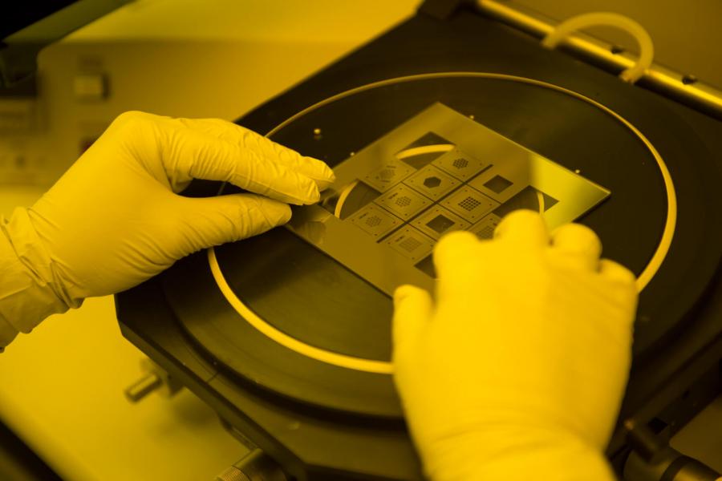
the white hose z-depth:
31 in
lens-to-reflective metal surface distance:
29 in
